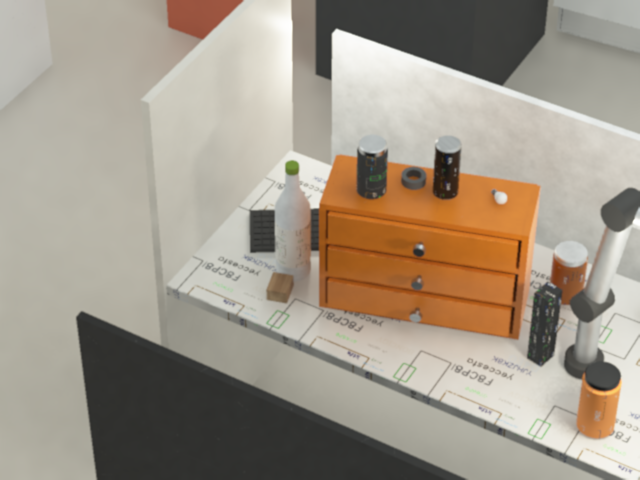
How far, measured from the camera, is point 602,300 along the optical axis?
3655mm

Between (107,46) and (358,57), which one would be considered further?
(107,46)

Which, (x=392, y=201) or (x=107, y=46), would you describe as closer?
(x=392, y=201)

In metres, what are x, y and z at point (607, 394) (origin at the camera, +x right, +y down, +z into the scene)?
(0.558, 0.300, 3.583)

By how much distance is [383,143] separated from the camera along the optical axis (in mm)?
3685

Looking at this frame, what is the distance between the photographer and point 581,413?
3.651 metres

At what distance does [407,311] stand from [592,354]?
1.306ft

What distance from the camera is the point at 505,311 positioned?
381.3cm

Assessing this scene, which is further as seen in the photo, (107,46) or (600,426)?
(107,46)

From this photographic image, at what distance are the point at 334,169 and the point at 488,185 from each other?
0.320 m

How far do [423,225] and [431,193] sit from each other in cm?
9.2

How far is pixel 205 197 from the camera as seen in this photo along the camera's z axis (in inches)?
158.06

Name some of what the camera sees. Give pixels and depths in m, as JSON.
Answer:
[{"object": "jar", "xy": [372, 167], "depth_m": 3.689}]

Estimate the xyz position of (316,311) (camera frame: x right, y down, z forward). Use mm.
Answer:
(-7, 153, 3938)

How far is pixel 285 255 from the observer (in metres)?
3.956

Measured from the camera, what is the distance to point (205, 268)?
403.4cm

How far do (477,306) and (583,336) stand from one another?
0.765ft

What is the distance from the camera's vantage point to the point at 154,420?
3808 millimetres
